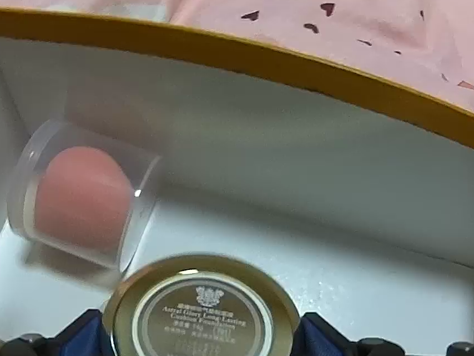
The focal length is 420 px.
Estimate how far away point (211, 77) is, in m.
0.16
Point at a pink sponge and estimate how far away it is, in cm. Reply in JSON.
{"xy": [85, 193], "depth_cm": 18.7}
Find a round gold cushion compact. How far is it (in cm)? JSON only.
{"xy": [198, 331], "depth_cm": 12.8}
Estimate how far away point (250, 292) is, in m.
0.14
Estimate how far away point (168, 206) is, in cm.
23.0
